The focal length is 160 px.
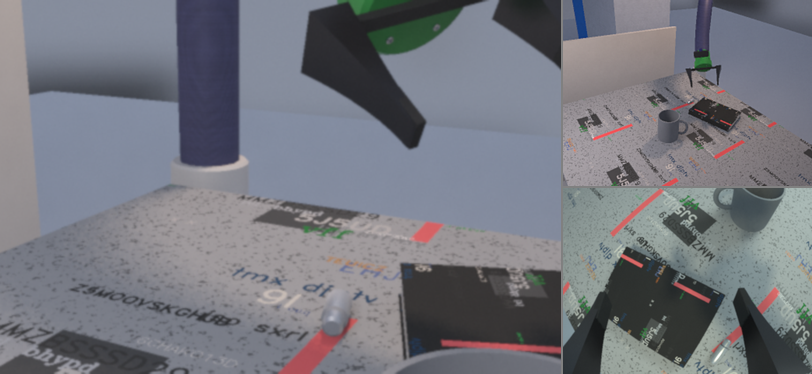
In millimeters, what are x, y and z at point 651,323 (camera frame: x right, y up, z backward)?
(-61, -73, -258)

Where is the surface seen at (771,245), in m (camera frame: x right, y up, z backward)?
(0.169, 0.069, -0.280)

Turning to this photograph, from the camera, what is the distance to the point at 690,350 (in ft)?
0.795

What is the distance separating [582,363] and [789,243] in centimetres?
36.8

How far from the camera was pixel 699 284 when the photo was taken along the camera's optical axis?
0.851 ft

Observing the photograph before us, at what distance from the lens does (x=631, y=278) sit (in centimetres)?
27.6

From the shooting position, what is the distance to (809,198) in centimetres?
28.5

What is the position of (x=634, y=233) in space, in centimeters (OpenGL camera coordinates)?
(-11.6, 10.5, -32.1)

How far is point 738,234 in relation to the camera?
0.292m

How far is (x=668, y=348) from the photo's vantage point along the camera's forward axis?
0.247m

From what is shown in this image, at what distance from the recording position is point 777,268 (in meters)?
0.271

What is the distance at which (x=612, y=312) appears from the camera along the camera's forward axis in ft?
0.883

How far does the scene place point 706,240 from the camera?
0.298 meters

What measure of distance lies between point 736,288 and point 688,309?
0.309 ft
